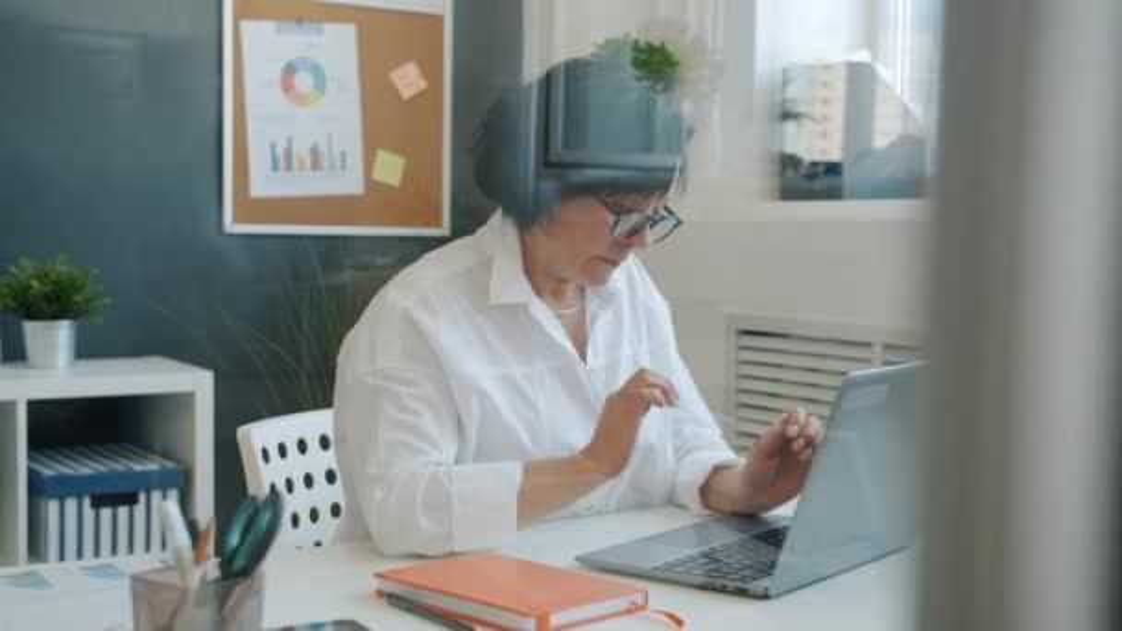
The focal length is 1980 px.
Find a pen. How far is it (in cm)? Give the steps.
Location: (178, 543)
Opposite edges: (167, 500), (190, 587)
Size in the image = sqrt((190 - 167)**2 + (587 - 500)**2) = 90 px
Physical size ~ 7.4 cm
Distance from the camera = focal length * physical size / size in the image = 1980 * 7.4 / 90 = 162.8 cm
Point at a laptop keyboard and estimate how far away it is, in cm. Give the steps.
Location: (733, 558)
Opposite edges: (656, 569), (781, 545)
Size in the image = sqrt((781 - 656)**2 + (569 - 545)**2) = 127 px
Physical size ~ 12.9 cm
Distance from the camera = focal length * physical size / size in the image = 1980 * 12.9 / 127 = 201.1 cm
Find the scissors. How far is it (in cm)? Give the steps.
Location: (250, 534)
Opposite edges: (226, 578), (275, 491)
Size in the image = sqrt((275 - 226)**2 + (578 - 491)**2) = 100 px
Physical size ~ 8.3 cm
Distance from the camera = focal length * physical size / size in the image = 1980 * 8.3 / 100 = 164.3 cm
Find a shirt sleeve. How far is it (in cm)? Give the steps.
Location: (412, 447)
Opposite edges: (358, 323), (462, 550)
Size in the image = sqrt((462 - 358)**2 + (550 - 323)**2) = 250 px
Physical size ~ 28.0 cm
Distance from the camera = focal length * physical size / size in the image = 1980 * 28.0 / 250 = 221.8 cm
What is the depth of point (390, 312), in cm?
230.7
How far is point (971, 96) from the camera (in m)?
0.849
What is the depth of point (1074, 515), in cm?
85.4
